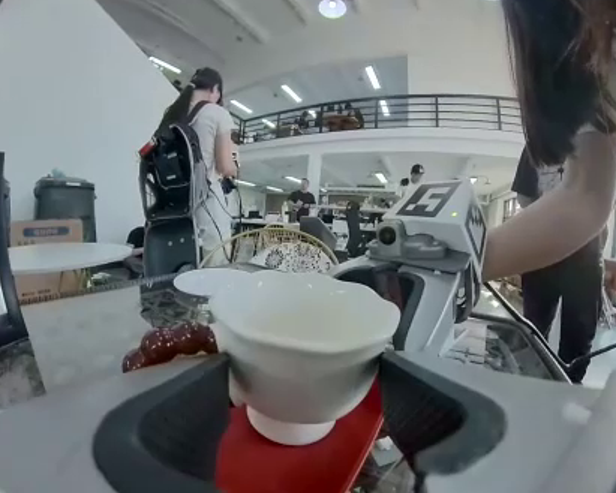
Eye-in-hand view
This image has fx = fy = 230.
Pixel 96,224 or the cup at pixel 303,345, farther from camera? pixel 96,224
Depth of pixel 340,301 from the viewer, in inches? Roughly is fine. Close to 4 in.
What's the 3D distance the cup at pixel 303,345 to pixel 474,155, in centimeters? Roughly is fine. About 491 cm, straight-line.
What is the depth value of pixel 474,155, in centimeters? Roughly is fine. I'd estimate 349 cm.
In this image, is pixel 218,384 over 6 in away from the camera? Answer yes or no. No
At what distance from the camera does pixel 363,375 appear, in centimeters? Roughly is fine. Pixel 363,375 sits about 8 cm away.
